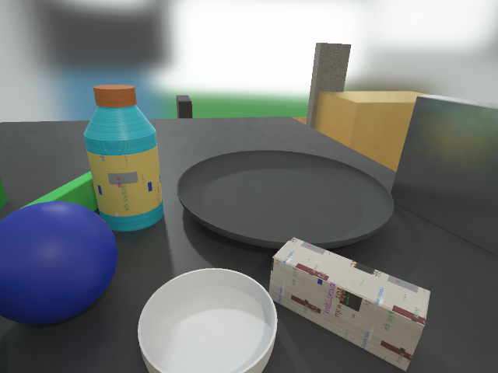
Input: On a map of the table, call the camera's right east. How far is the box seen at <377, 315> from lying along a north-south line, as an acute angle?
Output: 57 degrees
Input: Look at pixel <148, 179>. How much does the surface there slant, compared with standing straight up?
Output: 0 degrees
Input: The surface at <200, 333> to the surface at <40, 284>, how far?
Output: 3.2 inches
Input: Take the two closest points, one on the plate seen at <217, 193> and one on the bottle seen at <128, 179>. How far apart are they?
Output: 0.5 inches
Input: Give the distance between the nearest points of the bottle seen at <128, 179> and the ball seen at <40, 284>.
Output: 1.8 inches
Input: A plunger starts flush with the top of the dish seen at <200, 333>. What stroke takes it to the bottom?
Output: 0.5 inches
